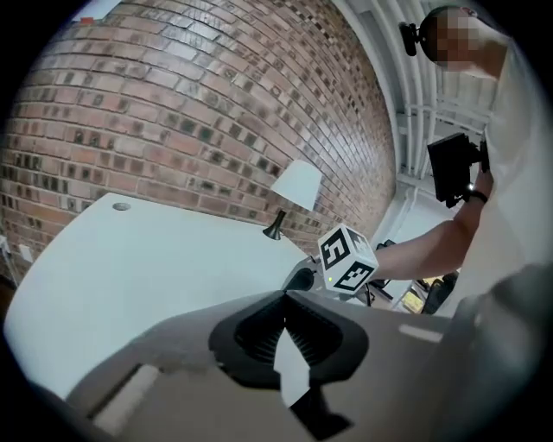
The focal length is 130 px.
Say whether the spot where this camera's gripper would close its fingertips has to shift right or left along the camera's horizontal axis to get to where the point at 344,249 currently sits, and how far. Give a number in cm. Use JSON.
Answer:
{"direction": "right", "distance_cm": 8.2}

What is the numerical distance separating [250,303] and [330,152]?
36.18 inches

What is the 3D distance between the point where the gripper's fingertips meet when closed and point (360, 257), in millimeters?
106

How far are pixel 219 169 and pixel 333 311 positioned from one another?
1.804 ft

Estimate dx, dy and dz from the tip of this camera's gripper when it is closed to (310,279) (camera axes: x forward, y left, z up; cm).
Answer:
(13.3, -5.1, -5.4)

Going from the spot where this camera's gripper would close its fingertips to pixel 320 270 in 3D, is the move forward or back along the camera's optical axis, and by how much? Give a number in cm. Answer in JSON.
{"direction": "forward", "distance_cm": 11.7}

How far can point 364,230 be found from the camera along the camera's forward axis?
6.823ft

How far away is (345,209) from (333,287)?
1227 millimetres

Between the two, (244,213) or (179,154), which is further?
(244,213)

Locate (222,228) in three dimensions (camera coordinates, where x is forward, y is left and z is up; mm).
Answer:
(469, 218, -13)

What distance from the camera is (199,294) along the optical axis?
192mm

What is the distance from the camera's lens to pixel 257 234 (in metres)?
0.58

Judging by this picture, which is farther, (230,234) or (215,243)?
(230,234)

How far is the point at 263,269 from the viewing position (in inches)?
14.04

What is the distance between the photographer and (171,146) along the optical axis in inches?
12.84

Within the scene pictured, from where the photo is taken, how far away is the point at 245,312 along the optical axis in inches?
2.73

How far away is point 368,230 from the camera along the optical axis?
2.25m

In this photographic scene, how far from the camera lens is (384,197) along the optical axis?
2.07 m

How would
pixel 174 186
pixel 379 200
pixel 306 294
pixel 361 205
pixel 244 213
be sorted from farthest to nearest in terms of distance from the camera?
pixel 379 200
pixel 361 205
pixel 244 213
pixel 174 186
pixel 306 294

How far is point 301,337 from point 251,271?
0.26 m

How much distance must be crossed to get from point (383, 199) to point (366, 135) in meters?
1.66

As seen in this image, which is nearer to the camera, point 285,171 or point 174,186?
point 174,186

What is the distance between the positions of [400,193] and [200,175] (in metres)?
3.93

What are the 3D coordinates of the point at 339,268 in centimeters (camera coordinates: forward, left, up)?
(16.6, -8.0, -6.1)

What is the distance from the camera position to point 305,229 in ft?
3.22

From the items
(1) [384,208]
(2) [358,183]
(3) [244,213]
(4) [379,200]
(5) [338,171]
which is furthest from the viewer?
(1) [384,208]

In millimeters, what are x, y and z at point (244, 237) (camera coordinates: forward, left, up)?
(485, 135, -50)
